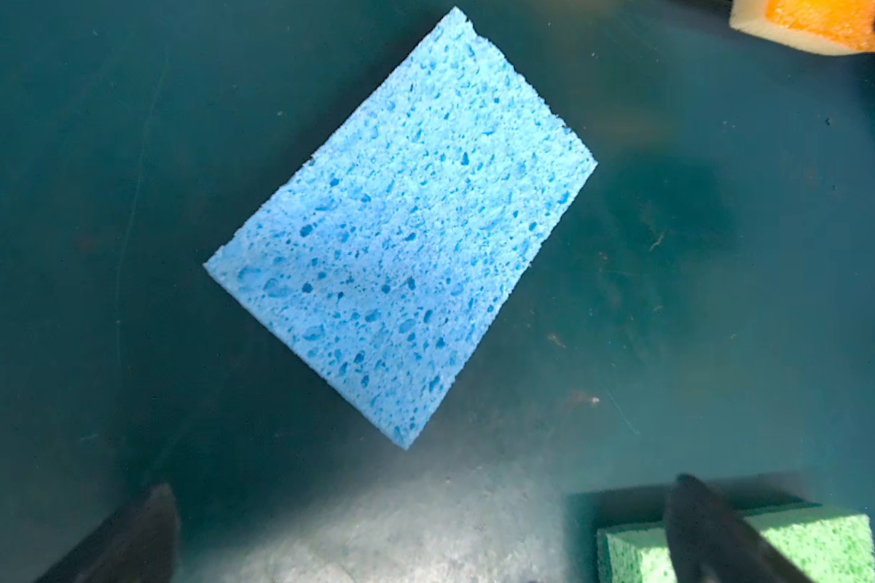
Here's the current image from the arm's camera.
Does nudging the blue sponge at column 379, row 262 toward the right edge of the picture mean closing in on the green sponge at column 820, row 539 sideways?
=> Yes
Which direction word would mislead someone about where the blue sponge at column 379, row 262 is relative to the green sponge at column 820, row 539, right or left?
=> Right
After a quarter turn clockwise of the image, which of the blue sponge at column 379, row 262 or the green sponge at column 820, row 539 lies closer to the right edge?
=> The blue sponge
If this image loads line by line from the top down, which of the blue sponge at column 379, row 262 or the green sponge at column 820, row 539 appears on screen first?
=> The blue sponge
